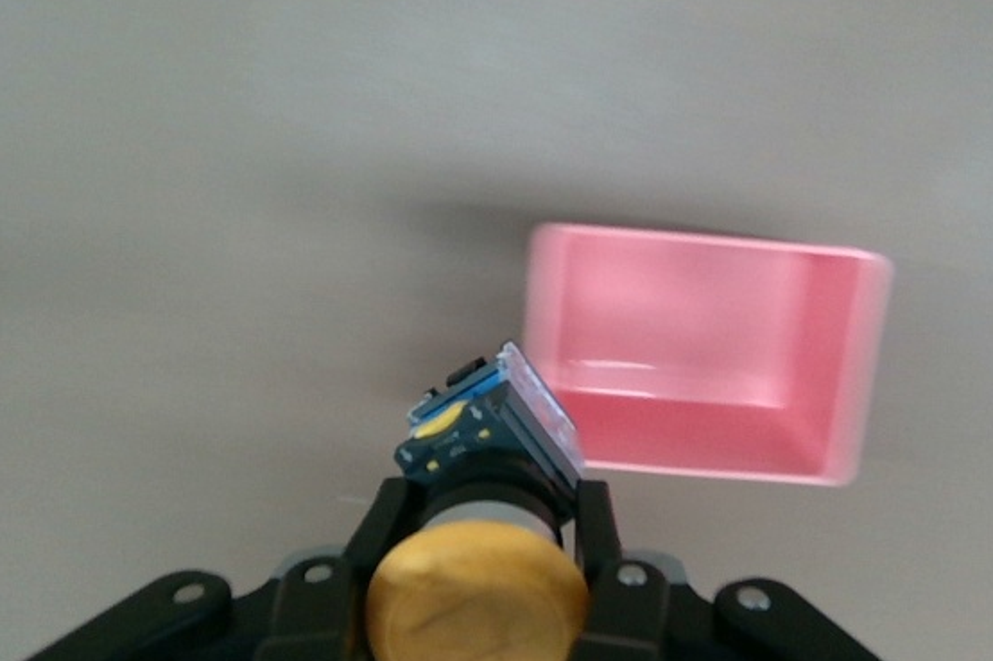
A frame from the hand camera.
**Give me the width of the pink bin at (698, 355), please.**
12.0 centimetres or so.

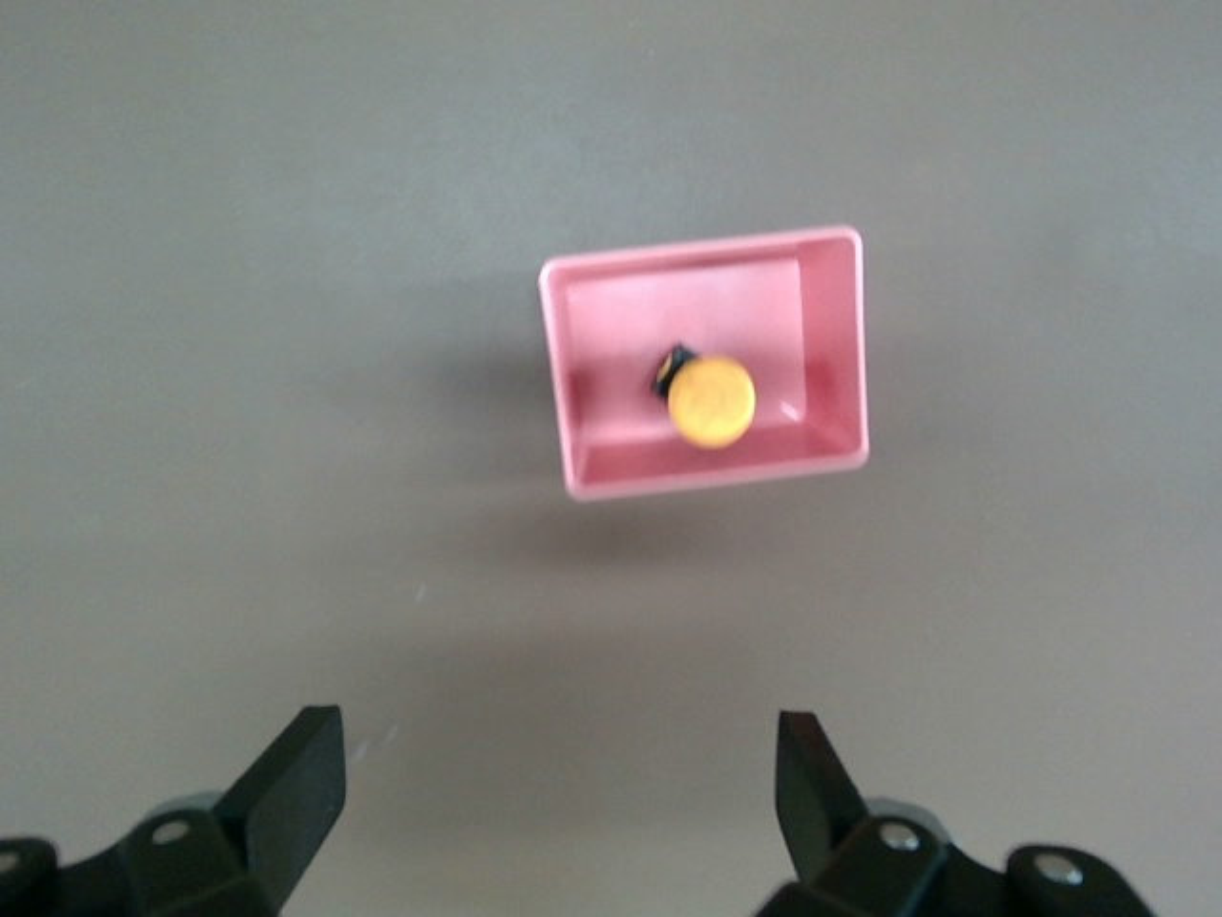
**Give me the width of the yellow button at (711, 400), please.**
3.8 centimetres or so.

